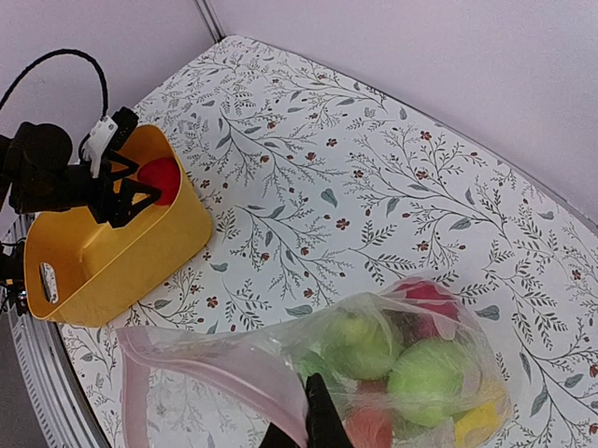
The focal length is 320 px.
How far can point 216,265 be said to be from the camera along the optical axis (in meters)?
0.426

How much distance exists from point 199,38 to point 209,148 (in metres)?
0.452

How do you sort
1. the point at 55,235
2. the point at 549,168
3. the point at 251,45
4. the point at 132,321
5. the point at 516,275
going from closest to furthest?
the point at 516,275 < the point at 549,168 < the point at 132,321 < the point at 55,235 < the point at 251,45

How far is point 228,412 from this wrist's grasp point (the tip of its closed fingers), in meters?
0.313

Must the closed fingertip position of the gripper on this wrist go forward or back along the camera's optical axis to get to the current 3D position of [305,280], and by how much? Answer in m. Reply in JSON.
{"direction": "forward", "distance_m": 0.295}

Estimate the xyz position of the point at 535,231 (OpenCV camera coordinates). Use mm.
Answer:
(311, 14, 341)

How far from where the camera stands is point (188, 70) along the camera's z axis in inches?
27.51

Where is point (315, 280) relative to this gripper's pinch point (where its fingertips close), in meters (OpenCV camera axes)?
(0.017, 0.020, 0.292)

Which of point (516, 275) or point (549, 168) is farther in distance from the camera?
point (549, 168)

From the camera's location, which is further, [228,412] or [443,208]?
[443,208]

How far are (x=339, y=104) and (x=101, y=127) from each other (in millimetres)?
375

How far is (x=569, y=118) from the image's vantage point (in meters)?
0.275

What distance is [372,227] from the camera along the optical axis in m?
0.400

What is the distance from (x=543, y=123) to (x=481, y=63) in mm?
113

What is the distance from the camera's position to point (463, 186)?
39.6cm

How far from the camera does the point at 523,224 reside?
0.350 metres

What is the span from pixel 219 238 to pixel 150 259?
107 millimetres

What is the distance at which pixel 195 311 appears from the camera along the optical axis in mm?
401

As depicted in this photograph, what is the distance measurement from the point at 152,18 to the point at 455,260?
832mm

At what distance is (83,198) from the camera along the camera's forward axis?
338mm

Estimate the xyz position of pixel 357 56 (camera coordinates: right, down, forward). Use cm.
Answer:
(10.1, -29.0, 50.2)

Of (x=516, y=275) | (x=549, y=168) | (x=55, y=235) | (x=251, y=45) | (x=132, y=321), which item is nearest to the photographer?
(x=516, y=275)

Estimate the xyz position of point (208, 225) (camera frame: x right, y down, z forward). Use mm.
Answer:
(-125, 5, 427)

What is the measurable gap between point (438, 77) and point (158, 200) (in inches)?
18.23

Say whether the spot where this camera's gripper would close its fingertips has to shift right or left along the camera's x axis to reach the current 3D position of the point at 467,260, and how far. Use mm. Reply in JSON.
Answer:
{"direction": "right", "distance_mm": 203}

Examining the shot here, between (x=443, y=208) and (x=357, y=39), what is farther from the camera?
(x=357, y=39)

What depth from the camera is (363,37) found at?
455mm
